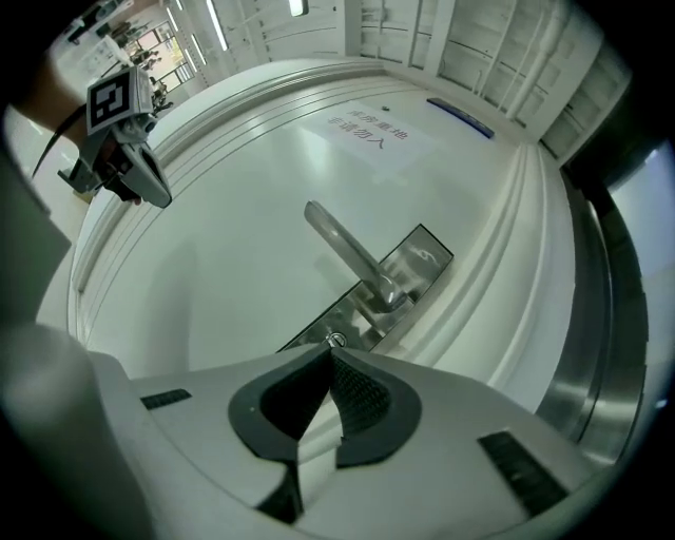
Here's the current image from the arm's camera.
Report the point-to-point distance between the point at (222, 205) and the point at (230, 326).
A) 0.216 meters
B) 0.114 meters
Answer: A
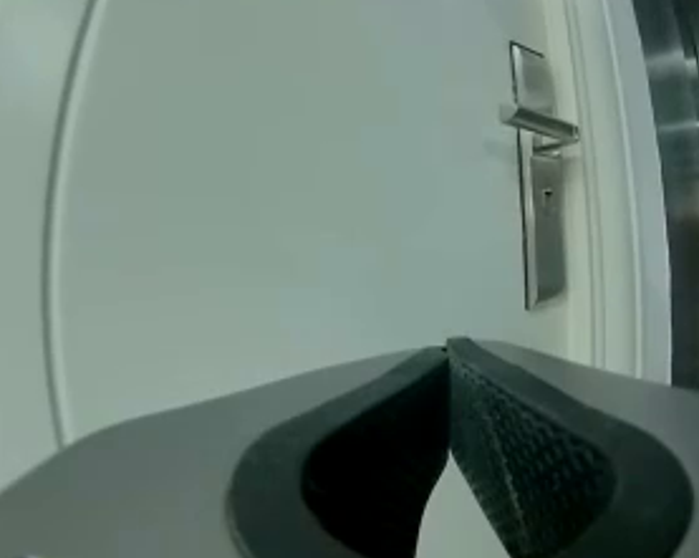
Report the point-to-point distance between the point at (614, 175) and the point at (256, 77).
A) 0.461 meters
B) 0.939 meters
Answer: A
